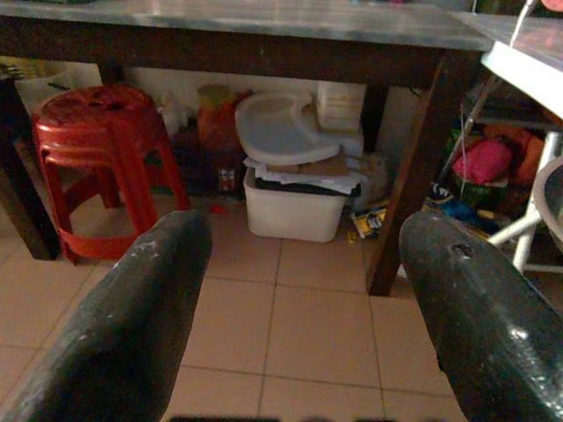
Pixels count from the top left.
the dark wooden table near x=264, y=34 depth estimate: 576 millimeters
depth at the surface at x=435, y=154: 712 millimeters
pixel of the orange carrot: Not in frame
white bin position in the image: x=294, y=206
the surface at x=409, y=149 depth value: 735 millimeters
